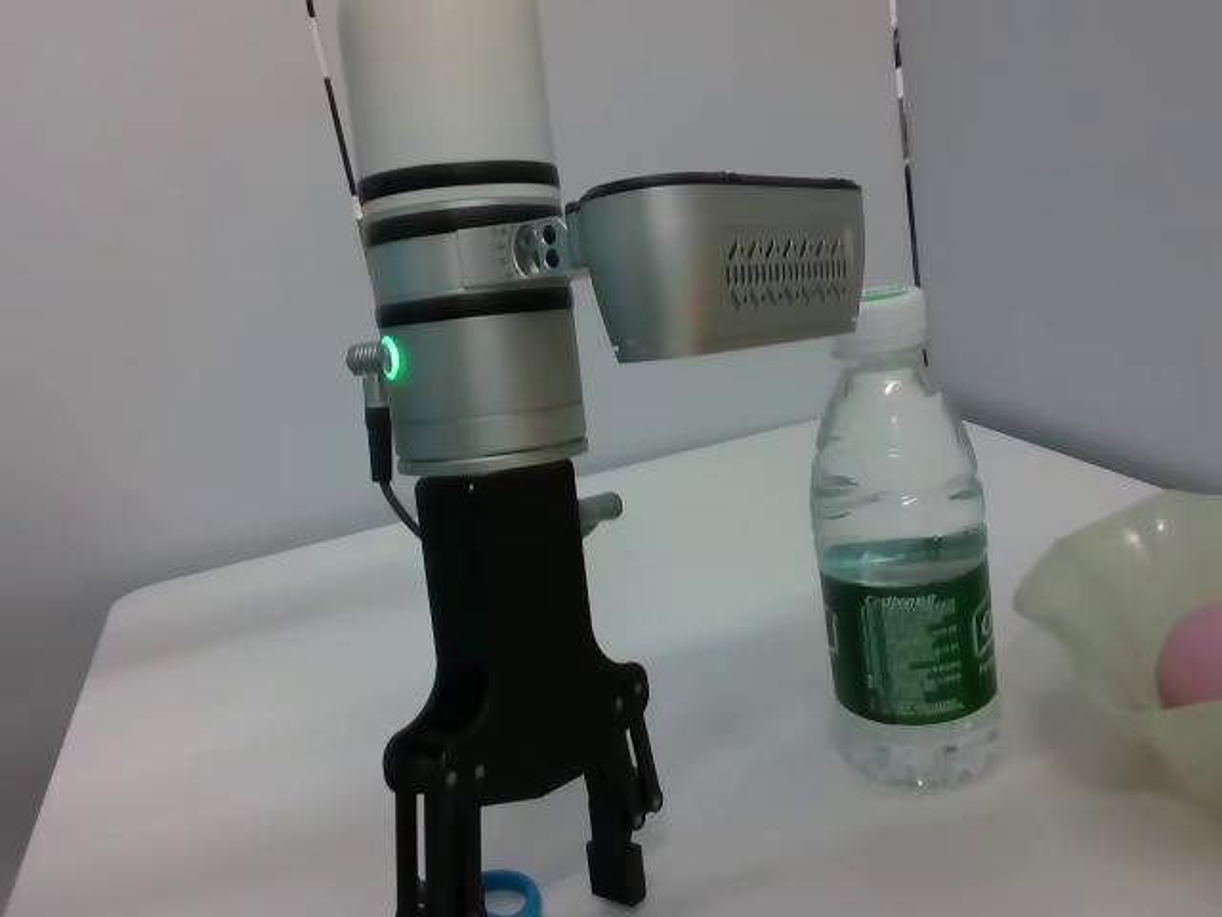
At full length, the bottle measures close to 7 inches.
